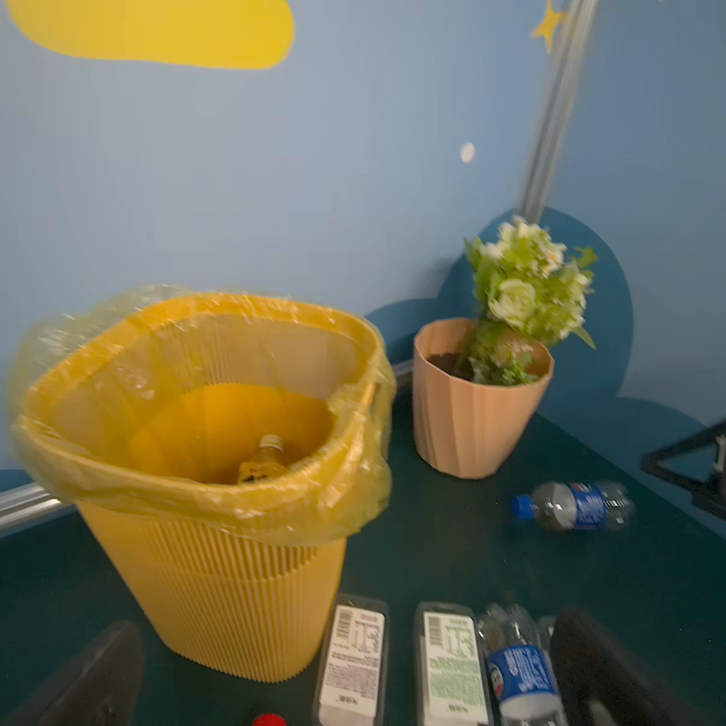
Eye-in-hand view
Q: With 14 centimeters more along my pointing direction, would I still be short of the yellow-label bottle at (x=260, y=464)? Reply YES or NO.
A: YES.
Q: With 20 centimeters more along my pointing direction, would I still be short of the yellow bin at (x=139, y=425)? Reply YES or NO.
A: YES.
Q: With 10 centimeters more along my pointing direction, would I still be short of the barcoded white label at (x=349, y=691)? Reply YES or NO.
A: YES.
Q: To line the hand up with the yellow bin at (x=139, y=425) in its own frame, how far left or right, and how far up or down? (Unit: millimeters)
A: 179 millimeters to the left, 100 millimeters down.
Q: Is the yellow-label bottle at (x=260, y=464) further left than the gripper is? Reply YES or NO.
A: YES.
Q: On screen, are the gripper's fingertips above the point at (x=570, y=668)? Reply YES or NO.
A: YES.
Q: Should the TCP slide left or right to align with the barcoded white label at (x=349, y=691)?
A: Right.
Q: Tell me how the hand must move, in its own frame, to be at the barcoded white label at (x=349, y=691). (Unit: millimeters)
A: 12 millimeters to the right, 314 millimeters down, 167 millimeters forward.
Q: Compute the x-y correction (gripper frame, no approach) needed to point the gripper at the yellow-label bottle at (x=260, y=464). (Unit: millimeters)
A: 81 millimeters to the left, 170 millimeters down.
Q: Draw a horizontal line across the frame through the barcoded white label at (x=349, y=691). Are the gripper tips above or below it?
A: Above.
